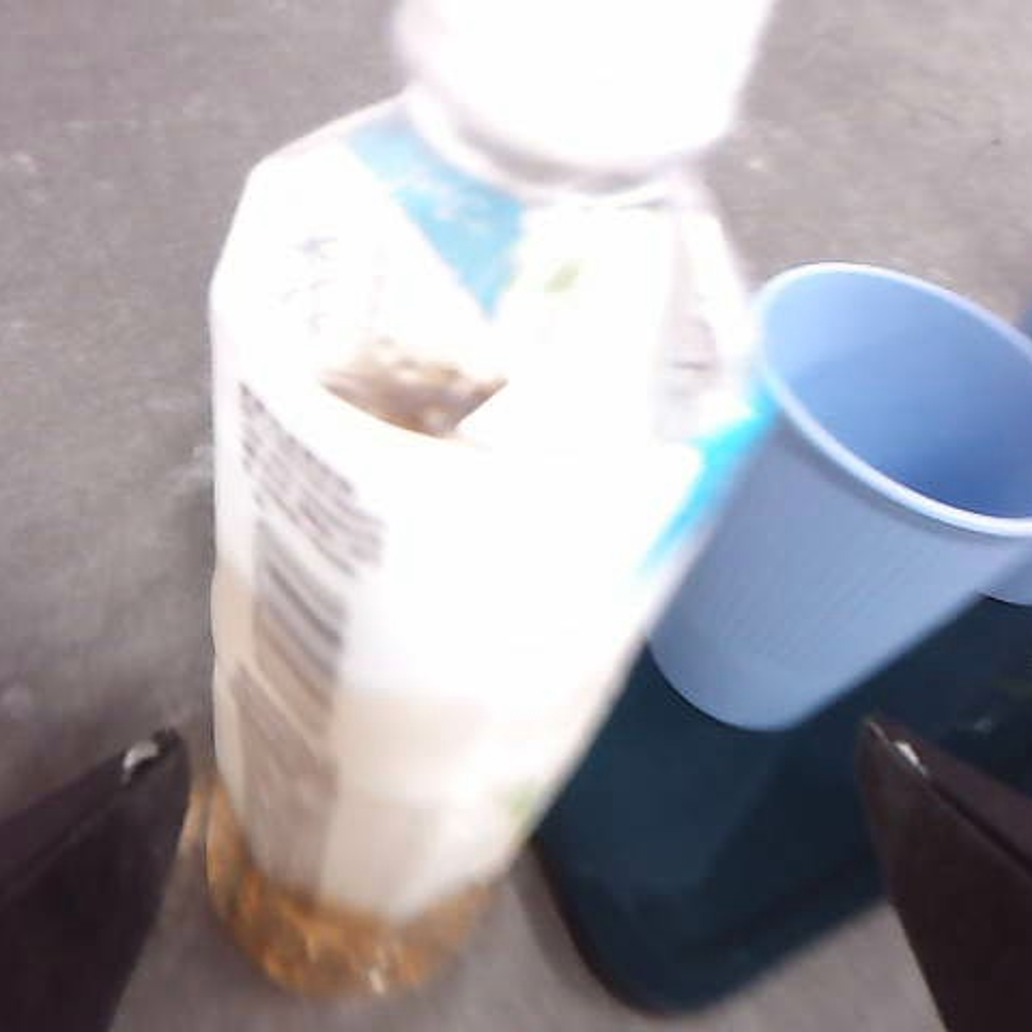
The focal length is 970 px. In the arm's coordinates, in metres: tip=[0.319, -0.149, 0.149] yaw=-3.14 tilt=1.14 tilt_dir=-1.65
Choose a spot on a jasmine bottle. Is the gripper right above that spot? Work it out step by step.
Jasmine bottle: pixel (448, 538)
Where the gripper would land: (533, 752)
Gap right in the image ≈ -0.015 m
Gap up in the image ≈ 0.000 m
Image right, in the arm's axes = (cos(yaw), sin(yaw)) = (cos(-3.14), sin(-3.14)) = (-1.000, -0.002)
Image up, in the arm's axes = (-sin(yaw), cos(yaw)) = (0.002, -1.000)
Move = gap right * image right + gap up * image up = -0.015 * (-1.000, -0.002) + 0.000 * (0.002, -1.000) = (0.015, 0.000) m
Goal = tip + move = (0.319, -0.149) + (0.015, 0.000) = (0.334, -0.149) m
Distance to move = sqrt(0.015^2 + 0.000^2) = 0.015 m
Lined up (within 0.02 m)? 0.015 < 0.02, so yes
